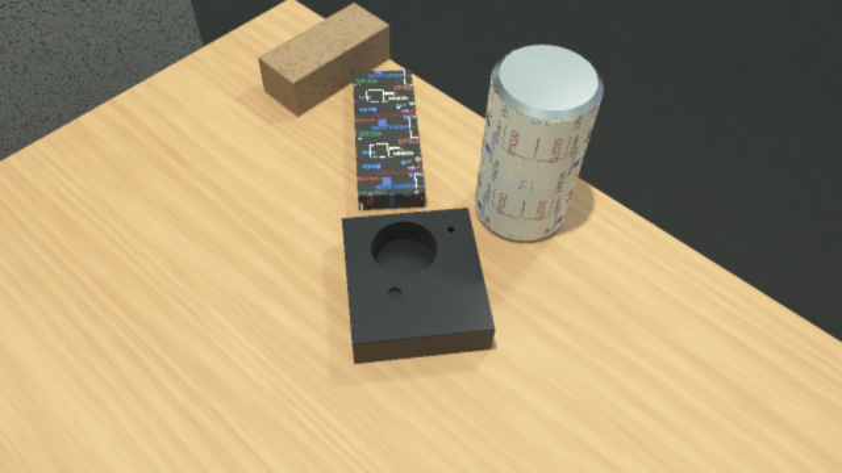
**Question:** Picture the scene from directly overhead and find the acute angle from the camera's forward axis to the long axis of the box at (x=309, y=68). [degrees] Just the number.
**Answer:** 42

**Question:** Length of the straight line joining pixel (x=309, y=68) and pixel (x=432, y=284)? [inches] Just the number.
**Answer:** 8

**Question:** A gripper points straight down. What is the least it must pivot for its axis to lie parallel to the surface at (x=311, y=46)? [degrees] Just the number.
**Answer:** 90

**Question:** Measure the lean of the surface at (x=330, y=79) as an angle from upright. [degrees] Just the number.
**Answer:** 0

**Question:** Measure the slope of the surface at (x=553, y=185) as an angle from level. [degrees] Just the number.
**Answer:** 90

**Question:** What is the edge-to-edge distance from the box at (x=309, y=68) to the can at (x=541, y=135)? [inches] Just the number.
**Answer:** 6

